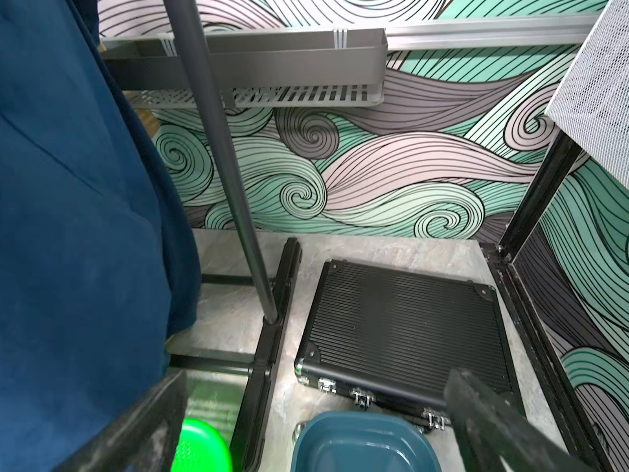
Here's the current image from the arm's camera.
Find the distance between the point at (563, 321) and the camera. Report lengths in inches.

18.0 in

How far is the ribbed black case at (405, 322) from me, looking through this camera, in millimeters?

417 mm

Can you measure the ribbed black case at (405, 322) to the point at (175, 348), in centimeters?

39.9 cm

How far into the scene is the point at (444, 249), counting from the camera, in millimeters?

596 mm

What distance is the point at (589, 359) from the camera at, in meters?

0.405 m

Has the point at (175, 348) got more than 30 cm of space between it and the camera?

yes

